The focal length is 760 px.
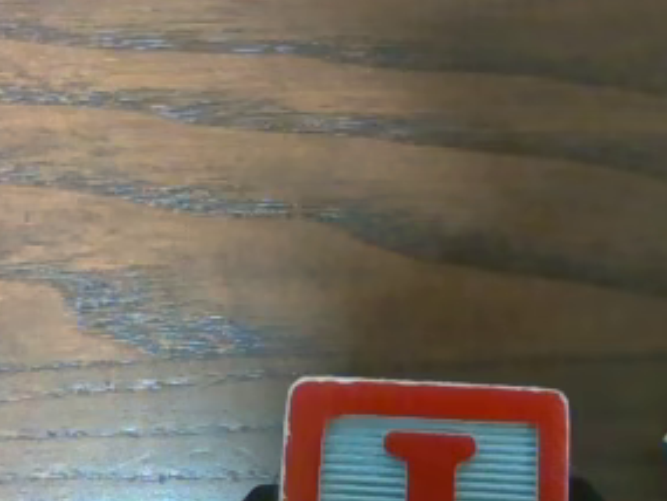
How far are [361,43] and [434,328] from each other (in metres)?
0.04

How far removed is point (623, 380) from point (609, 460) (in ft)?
0.04

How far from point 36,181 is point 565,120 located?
0.265 feet

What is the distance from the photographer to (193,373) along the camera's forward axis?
0.11 metres

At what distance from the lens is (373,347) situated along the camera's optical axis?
11.1 cm

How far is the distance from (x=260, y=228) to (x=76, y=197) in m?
0.03

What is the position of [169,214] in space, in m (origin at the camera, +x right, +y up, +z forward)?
(-0.024, 0.005, 0.118)

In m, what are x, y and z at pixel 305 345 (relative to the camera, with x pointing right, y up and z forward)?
(-0.004, -0.014, 0.113)

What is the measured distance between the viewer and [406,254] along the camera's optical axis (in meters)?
0.11

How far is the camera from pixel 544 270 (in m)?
0.11

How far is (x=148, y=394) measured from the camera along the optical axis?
115 mm

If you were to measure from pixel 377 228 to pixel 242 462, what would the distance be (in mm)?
40

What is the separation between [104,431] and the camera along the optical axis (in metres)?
0.12

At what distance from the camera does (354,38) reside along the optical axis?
117 mm

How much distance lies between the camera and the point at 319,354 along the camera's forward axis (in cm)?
11.2

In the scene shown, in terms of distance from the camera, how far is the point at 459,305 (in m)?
0.11

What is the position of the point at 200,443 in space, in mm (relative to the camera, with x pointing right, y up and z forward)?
(-19, -28, 113)

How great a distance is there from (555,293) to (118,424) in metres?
0.07
